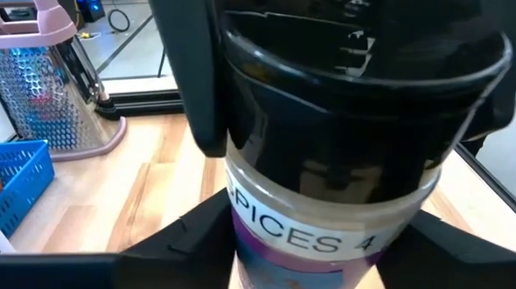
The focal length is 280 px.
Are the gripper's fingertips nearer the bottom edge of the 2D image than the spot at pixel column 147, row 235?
no
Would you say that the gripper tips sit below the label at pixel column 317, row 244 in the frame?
no
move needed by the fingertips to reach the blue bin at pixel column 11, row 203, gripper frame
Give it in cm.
33.1 centimetres to the left, 12.6 centimetres down and 19.9 centimetres forward
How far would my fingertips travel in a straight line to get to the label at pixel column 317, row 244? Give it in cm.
approx. 4.5 centimetres
